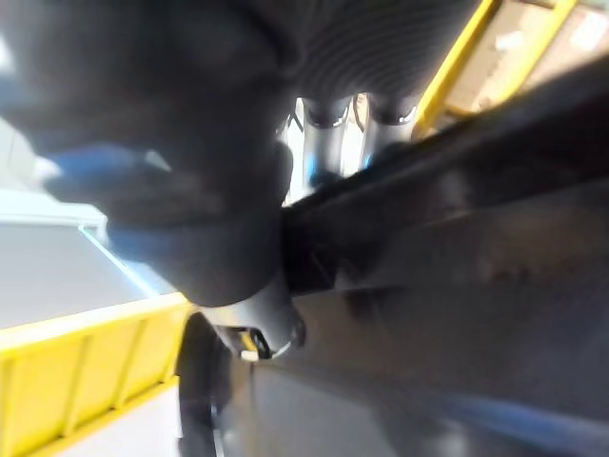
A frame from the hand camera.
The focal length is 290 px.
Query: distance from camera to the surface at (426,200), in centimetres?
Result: 8.0 centimetres
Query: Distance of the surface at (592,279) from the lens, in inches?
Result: 2.4 inches
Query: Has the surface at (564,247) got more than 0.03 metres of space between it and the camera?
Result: Yep
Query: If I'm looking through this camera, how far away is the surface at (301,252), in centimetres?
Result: 11.0 centimetres
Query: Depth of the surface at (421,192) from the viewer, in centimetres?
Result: 7.9 centimetres
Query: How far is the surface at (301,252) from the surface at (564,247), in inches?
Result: 3.0 inches
